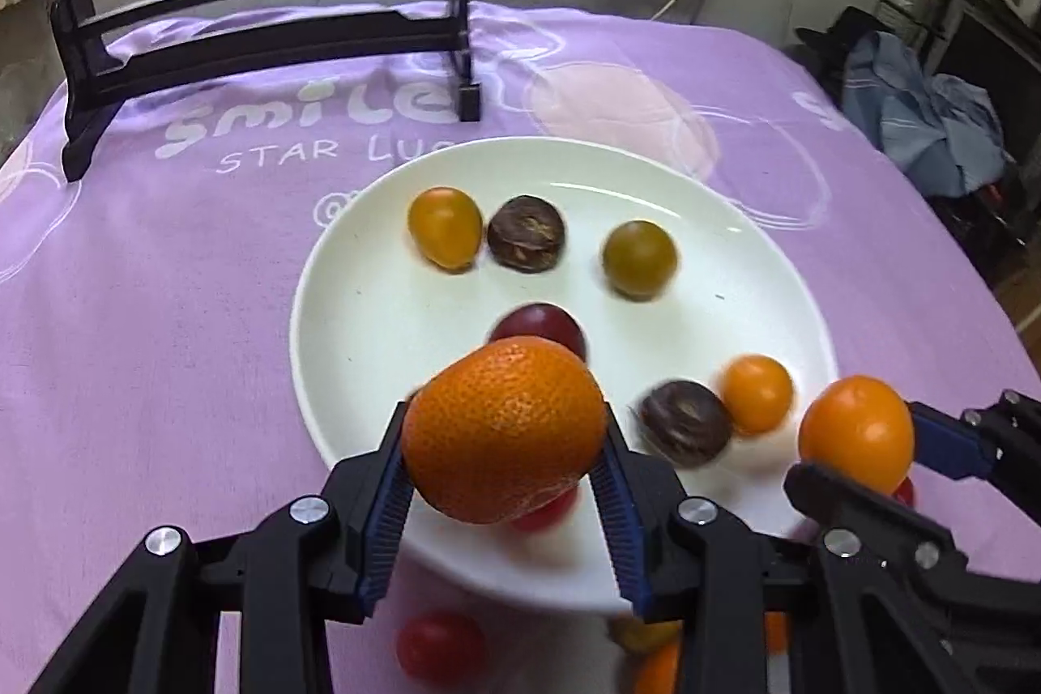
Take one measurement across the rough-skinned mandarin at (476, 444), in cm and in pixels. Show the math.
True size ≈ 4.3 cm
Edges: (410, 477), (598, 385)
Size in the image = sqrt((598 - 410)^2 + (477 - 385)^2) = 209 px
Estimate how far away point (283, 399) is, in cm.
20.7
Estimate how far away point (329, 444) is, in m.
0.161
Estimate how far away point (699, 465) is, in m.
0.188
